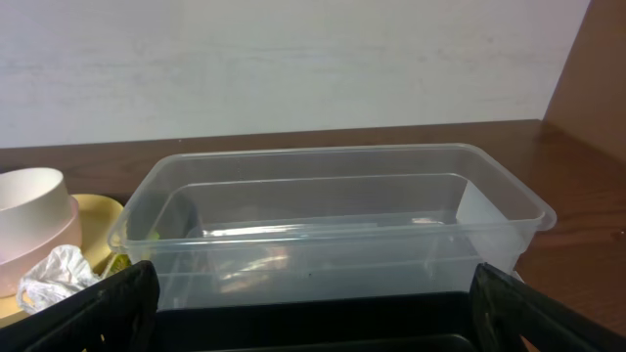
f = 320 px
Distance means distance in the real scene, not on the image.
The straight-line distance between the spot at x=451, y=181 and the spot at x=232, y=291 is 24.9 centimetres.
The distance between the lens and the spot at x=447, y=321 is 24.4 centimetres.
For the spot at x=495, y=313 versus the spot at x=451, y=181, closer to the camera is the spot at x=495, y=313.
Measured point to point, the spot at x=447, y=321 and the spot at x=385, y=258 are 7.1 centimetres apart.
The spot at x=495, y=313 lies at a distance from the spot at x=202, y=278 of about 18.9 centimetres.
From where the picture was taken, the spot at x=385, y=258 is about 23.8 centimetres away.
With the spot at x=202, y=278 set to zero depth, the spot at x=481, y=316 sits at -13.2 centimetres.
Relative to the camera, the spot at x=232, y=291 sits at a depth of 23.2 centimetres.
